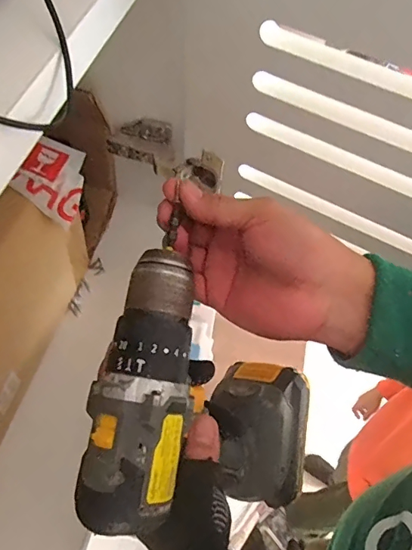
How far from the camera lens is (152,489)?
24.0 cm

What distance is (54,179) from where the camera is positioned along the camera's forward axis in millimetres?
368

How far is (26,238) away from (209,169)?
0.171 meters

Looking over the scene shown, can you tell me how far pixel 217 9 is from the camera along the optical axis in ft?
0.953

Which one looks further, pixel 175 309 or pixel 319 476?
pixel 319 476

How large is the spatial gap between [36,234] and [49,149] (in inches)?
2.94

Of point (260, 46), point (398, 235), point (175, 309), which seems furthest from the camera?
point (398, 235)

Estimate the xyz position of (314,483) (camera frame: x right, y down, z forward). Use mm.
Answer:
(463, 884, 1905)

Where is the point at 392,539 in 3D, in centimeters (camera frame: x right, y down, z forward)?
(13.3, 18.8, 32.0)

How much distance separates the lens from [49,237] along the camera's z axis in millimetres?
375

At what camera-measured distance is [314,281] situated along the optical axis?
10.99 inches

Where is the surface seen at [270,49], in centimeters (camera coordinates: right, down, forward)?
(4.2, -14.8, 29.2)

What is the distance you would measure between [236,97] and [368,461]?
1201 mm

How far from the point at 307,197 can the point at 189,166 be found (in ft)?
0.380

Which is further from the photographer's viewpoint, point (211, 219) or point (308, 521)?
point (308, 521)

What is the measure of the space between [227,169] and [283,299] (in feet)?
0.528

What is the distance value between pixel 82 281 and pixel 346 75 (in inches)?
12.29

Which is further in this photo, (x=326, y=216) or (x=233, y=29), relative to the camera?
(x=326, y=216)

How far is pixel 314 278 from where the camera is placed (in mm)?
280

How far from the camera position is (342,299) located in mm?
281

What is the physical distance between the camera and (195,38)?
31.7 centimetres

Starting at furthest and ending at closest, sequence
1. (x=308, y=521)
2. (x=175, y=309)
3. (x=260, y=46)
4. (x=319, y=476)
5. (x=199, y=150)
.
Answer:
(x=319, y=476), (x=308, y=521), (x=199, y=150), (x=260, y=46), (x=175, y=309)

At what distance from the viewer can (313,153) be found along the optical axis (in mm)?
339
